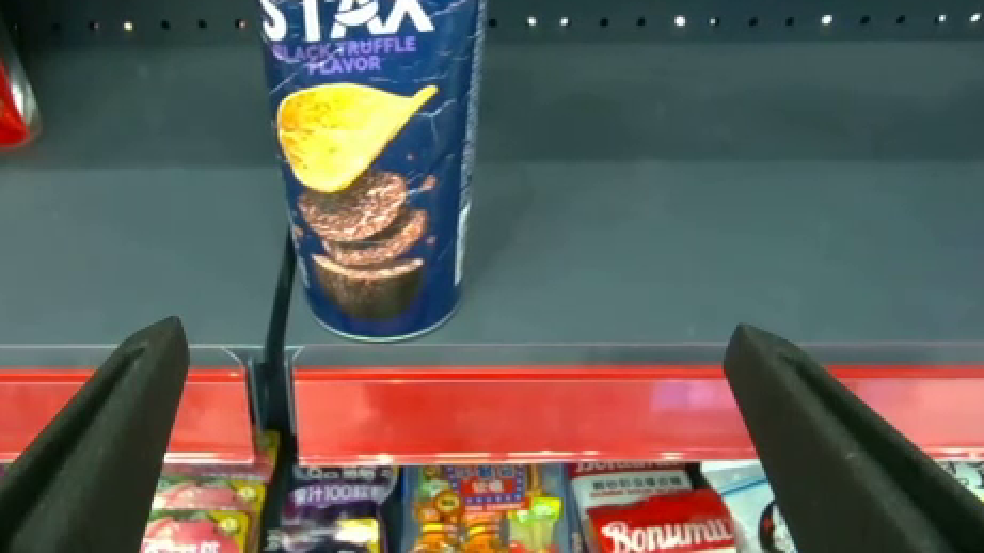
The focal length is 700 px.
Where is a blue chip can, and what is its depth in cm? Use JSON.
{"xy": [366, 154], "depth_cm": 22.1}
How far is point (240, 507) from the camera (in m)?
0.653
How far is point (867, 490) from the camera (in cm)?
8.3
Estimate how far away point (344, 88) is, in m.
0.209
